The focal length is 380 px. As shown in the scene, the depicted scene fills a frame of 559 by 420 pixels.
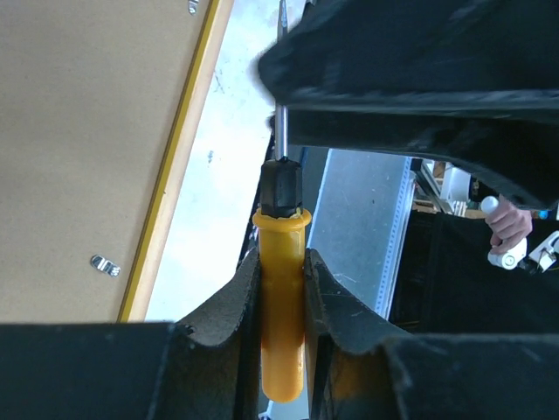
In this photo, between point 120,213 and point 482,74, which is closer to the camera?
point 482,74

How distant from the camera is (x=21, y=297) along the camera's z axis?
0.214 m

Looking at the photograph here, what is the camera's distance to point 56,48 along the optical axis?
0.214 m

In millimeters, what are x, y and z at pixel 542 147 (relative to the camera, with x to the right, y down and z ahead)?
(105, -25, 147)

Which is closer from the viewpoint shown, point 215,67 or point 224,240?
point 215,67

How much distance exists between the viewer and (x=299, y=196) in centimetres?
12.2

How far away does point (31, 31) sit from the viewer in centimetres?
20.2

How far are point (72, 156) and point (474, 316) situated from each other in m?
0.969

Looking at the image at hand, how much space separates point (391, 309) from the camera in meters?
0.970

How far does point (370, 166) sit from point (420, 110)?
57.0 cm

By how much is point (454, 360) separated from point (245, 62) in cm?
36.2

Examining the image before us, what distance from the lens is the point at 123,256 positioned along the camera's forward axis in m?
0.266

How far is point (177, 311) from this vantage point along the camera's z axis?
1.085ft

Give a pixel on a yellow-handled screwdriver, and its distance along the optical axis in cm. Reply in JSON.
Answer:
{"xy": [283, 297], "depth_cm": 12.5}

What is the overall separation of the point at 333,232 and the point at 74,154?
1.275 feet

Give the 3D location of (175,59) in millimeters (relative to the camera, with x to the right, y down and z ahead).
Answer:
(-78, -112, 283)

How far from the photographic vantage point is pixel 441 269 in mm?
988

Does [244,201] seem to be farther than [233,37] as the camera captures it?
Yes
